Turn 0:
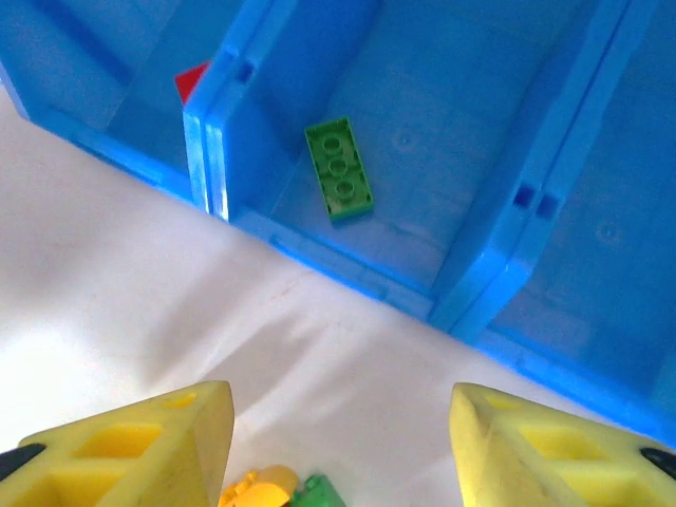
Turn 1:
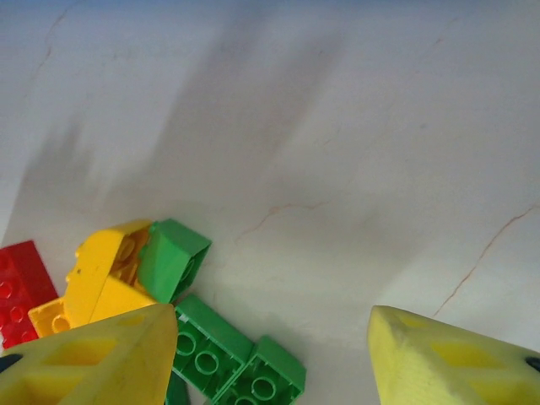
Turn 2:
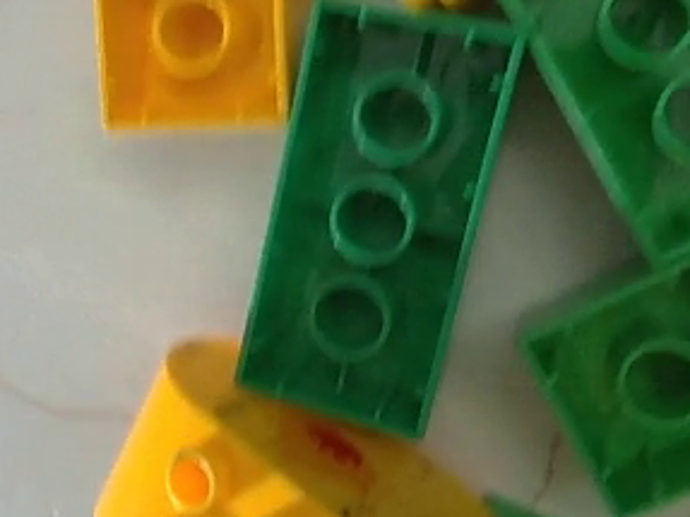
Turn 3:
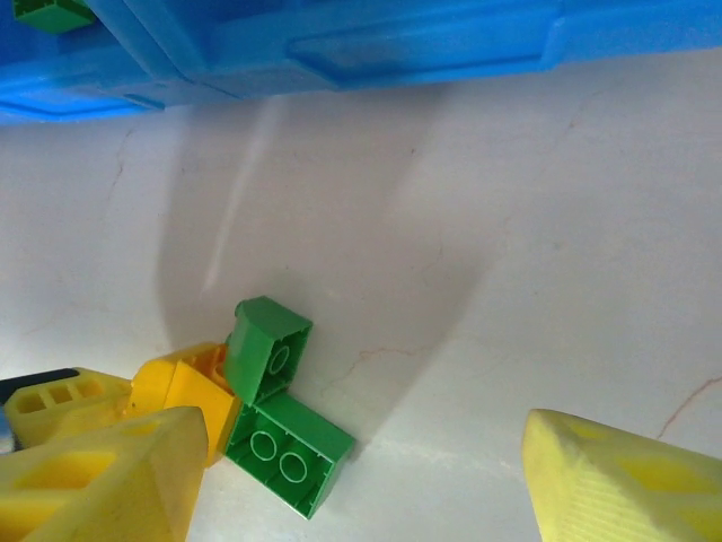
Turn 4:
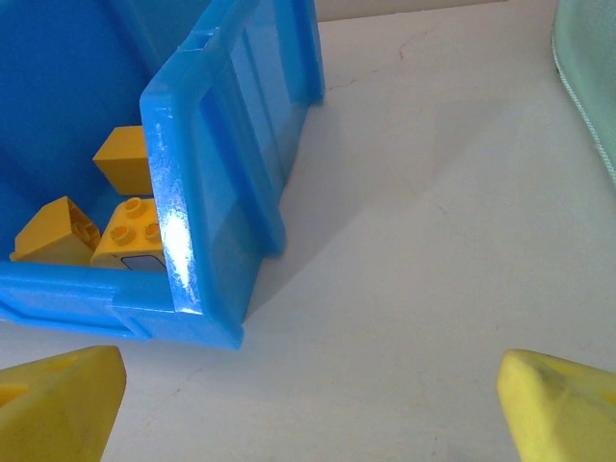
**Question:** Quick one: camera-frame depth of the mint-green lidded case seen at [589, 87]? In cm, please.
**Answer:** 20

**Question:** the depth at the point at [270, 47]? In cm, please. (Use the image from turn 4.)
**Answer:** 19

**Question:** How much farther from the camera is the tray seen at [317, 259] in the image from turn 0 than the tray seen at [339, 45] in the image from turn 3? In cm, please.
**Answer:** 11

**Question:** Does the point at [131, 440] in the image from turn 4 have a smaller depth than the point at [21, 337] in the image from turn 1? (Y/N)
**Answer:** Y.

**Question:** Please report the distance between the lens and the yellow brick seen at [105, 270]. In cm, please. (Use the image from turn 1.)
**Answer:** 17

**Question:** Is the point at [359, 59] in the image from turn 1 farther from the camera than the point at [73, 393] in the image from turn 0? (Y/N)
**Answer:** N.

